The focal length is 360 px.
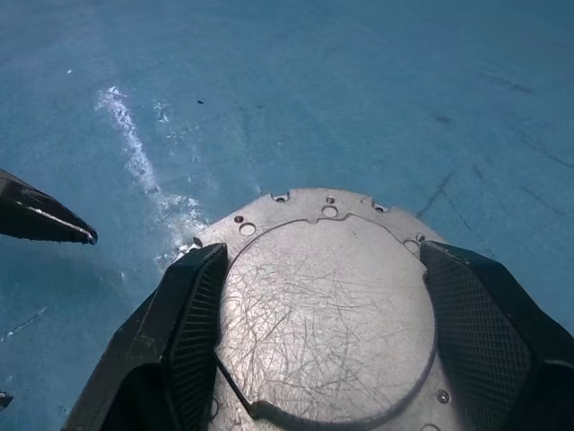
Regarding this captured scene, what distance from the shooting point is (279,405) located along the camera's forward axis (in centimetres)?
7.6

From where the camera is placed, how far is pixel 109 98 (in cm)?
22.5

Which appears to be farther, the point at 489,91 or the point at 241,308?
the point at 489,91

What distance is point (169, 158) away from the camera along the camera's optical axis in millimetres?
186

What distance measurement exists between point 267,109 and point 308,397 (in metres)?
0.171

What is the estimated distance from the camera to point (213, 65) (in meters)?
0.247

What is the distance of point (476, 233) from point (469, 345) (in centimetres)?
9.6

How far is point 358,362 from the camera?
8.3cm

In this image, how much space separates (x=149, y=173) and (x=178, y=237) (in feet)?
0.148

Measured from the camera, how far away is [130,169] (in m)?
0.182

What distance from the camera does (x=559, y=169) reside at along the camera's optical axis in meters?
0.184

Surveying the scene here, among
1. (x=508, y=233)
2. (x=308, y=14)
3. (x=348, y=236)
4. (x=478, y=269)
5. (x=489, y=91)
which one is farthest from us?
(x=308, y=14)

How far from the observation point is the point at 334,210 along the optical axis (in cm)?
11.8

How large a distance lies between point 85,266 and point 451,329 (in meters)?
0.138

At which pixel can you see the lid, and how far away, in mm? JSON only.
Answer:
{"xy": [326, 305], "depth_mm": 92}

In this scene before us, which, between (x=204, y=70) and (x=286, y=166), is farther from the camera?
(x=204, y=70)

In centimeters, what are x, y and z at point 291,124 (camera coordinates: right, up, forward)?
(0.6, 5.4, 20.3)

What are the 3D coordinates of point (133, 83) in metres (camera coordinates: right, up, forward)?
(-0.100, 0.091, 0.236)
